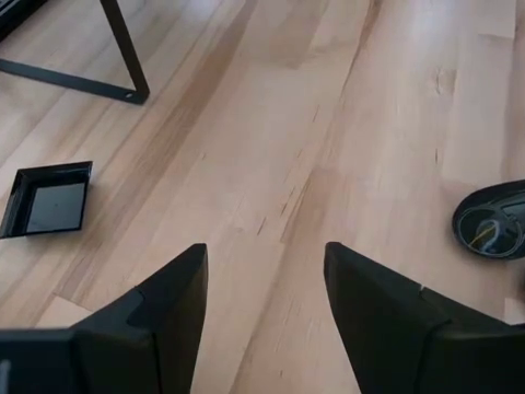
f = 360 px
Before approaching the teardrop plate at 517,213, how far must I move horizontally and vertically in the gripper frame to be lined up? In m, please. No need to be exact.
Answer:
right: 0.17, then down: 0.03
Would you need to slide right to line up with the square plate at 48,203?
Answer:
No.
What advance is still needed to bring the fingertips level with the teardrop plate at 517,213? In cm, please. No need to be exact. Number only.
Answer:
12
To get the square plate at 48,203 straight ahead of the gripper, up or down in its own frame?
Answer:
down
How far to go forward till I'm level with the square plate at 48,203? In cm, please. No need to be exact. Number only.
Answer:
16
